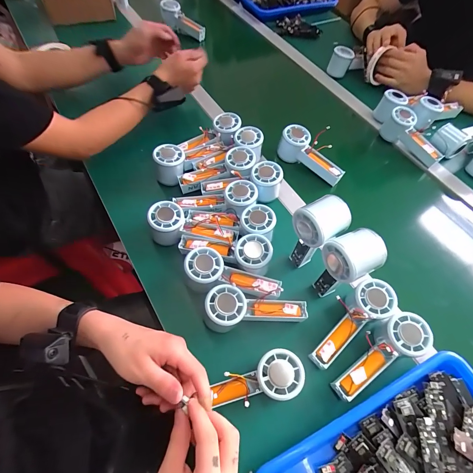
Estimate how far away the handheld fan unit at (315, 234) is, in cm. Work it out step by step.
Endpoints: (289, 258), (348, 207)
True size ≈ 11.9 cm
Size in pixels = sqrt((348 - 289)^2 + (258 - 207)^2) = 78 px
Focal length ≈ 290 px
Depth = focal length * true size / size in pixels = 290 * 11.9 / 78 = 44.2 cm
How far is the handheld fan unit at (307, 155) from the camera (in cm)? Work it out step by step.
Endpoints: (280, 138), (345, 172)
True size ≈ 15.3 cm
Size in pixels = sqrt((345 - 280)^2 + (172 - 138)^2) = 73 px
Depth = focal length * true size / size in pixels = 290 * 15.3 / 73 = 60.8 cm
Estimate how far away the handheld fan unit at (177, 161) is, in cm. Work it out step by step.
Endpoints: (152, 156), (221, 150)
True size ≈ 13.7 cm
Size in pixels = sqrt((221 - 152)^2 + (156 - 150)^2) = 69 px
Depth = focal length * true size / size in pixels = 290 * 13.7 / 69 = 57.6 cm
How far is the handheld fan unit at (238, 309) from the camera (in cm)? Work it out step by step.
Endpoints: (203, 318), (305, 302)
True size ≈ 15.5 cm
Size in pixels = sqrt((305 - 203)^2 + (318 - 302)^2) = 103 px
Depth = focal length * true size / size in pixels = 290 * 15.5 / 103 = 43.6 cm
